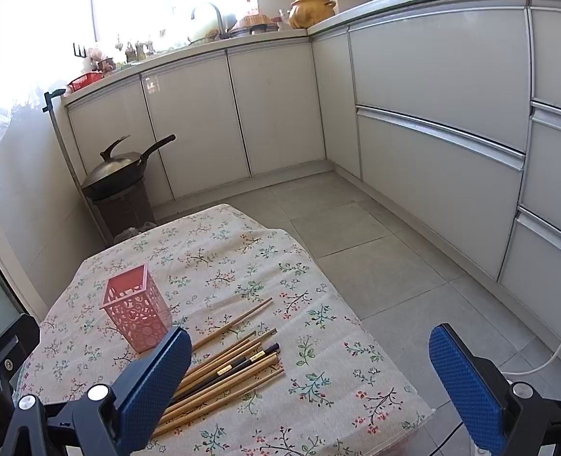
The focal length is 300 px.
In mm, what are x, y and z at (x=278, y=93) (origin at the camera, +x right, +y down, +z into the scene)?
(-20, -640, 1314)

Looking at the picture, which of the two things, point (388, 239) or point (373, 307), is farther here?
point (388, 239)

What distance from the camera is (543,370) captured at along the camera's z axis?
40.2 centimetres

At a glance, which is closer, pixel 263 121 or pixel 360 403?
pixel 360 403

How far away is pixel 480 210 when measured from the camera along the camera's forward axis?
22.90 inches

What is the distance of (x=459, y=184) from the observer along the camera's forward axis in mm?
634

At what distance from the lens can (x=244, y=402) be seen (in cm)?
29.7

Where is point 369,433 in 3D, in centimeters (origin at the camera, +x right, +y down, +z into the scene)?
(8.4, 20.5, 23.4)

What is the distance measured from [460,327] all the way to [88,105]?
1.646 metres

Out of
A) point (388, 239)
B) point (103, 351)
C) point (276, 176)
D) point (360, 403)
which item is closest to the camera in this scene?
point (360, 403)

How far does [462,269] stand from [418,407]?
0.647 metres

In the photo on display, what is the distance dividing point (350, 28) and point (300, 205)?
777mm

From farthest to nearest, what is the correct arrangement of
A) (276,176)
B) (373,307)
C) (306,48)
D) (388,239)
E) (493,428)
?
(276,176) > (306,48) > (388,239) > (373,307) > (493,428)

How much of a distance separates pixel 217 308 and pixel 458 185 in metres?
0.622

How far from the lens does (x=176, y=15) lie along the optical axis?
4.764ft

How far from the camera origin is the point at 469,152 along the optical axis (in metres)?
0.568

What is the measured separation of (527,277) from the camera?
0.468 meters

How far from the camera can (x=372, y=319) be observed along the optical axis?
689 millimetres

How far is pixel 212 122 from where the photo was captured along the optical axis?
1.304m

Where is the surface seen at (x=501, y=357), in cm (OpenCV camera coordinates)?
(49.1, 28.8, 48.0)

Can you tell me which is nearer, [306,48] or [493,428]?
[493,428]

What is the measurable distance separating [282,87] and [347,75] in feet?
1.276

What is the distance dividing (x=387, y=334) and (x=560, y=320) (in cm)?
41.6
